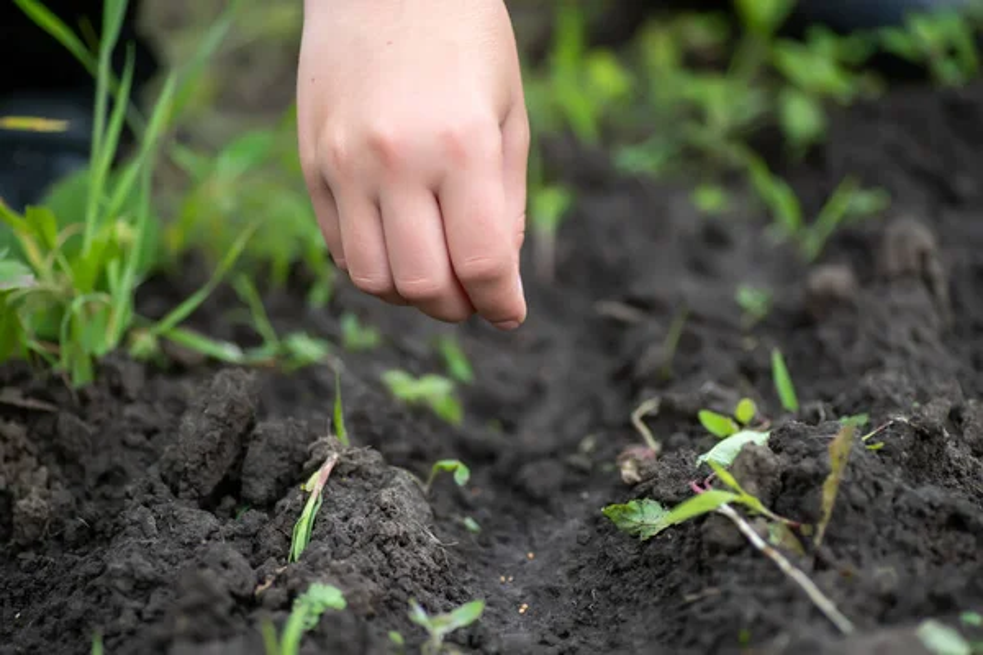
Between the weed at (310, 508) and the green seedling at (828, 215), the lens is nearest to the weed.
